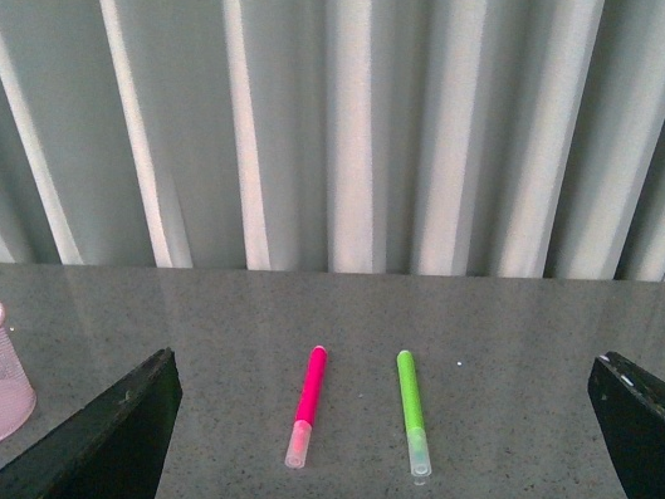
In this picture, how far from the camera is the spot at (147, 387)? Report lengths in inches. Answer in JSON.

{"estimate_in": 3.4}

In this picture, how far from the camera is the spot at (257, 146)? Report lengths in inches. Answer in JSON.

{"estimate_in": 22.3}

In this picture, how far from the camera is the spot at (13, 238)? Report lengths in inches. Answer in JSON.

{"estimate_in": 26.8}

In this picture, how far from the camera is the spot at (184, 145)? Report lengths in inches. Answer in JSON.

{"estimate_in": 24.0}

